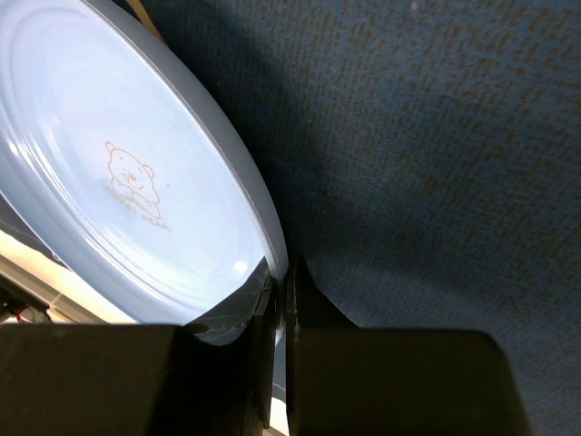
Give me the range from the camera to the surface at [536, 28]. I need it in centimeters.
Approximately 7.7 cm

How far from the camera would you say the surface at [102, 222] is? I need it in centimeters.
Approximately 21.4 cm

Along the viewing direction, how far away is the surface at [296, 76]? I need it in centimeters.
Approximately 10.9 cm

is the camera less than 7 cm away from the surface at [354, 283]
No

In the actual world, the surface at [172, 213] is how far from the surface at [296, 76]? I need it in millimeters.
Approximately 96 mm

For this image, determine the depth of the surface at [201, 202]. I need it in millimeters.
Approximately 155 mm

